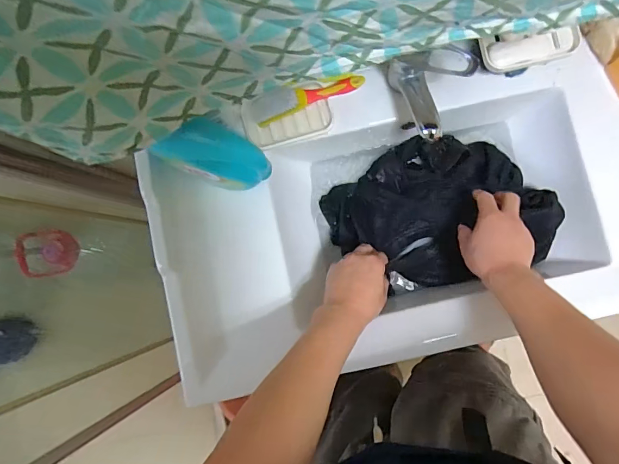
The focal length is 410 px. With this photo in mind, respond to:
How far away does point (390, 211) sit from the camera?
67.6 centimetres

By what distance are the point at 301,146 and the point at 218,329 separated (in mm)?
322

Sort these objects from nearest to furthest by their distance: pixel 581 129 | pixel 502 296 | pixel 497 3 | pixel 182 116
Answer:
pixel 497 3, pixel 182 116, pixel 502 296, pixel 581 129

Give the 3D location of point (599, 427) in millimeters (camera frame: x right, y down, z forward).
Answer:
(230, 155, 303)

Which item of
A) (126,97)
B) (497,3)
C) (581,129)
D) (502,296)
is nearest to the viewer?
(497,3)

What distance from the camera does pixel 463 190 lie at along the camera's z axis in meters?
0.652

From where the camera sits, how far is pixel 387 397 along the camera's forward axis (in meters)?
0.635

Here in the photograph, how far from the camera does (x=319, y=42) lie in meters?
0.295

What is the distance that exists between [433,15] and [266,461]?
0.369 m

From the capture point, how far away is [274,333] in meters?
0.611

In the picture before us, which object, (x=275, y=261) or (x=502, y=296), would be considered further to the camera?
(x=275, y=261)

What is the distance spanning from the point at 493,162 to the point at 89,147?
1.885 ft

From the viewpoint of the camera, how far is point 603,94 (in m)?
0.578

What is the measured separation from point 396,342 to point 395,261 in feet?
0.429

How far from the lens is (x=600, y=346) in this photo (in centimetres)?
33.7

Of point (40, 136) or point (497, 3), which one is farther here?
point (40, 136)

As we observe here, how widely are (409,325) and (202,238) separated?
335 millimetres

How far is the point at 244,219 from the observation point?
633 millimetres

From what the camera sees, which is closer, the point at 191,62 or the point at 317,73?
the point at 191,62

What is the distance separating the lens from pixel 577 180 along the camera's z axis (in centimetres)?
58.2

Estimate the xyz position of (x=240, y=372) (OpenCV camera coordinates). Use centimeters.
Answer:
(-9.4, 19.8, 59.9)

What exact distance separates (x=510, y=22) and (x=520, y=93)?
0.371 meters

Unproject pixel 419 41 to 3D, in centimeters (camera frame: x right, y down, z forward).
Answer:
(8.8, -15.2, 31.3)
